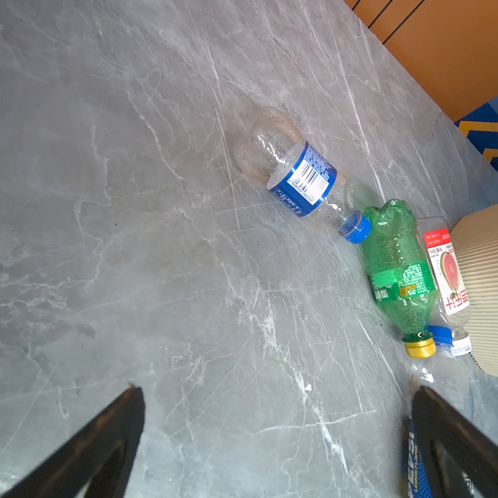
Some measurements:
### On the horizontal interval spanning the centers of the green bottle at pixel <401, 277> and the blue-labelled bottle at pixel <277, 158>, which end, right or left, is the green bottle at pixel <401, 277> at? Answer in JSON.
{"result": "right"}

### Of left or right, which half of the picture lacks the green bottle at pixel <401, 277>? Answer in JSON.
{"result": "left"}

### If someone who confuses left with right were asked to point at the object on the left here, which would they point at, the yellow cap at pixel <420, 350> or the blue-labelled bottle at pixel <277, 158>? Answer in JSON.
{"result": "the yellow cap"}

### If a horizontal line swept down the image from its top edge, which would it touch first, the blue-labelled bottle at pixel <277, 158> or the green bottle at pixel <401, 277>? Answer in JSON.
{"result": "the blue-labelled bottle"}

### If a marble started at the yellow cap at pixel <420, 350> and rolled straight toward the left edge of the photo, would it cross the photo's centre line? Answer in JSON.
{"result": "yes"}

